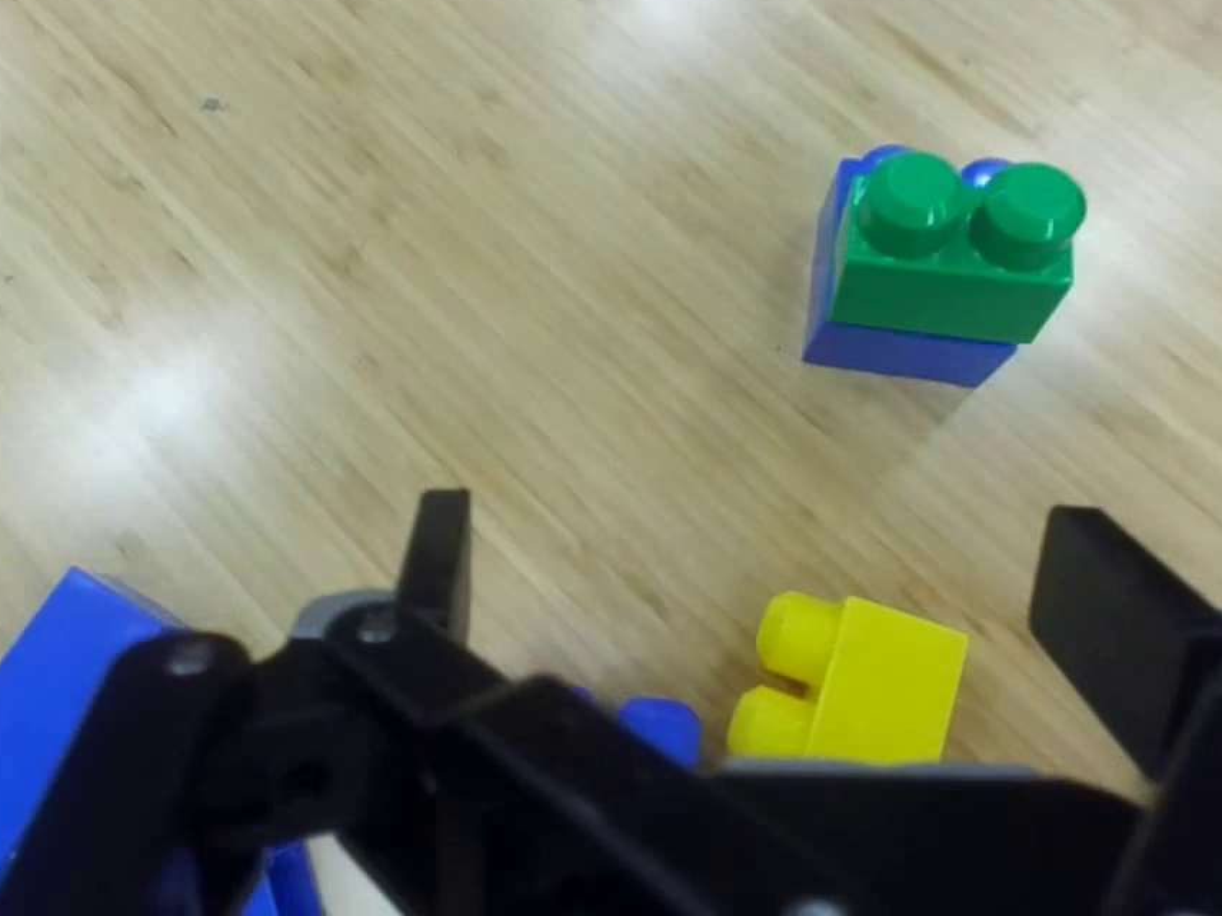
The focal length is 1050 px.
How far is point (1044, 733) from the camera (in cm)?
33.4
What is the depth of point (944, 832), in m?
0.089
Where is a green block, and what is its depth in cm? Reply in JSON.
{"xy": [956, 260], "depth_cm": 29.9}
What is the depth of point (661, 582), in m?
0.353
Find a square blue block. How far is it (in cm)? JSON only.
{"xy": [893, 353], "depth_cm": 35.3}
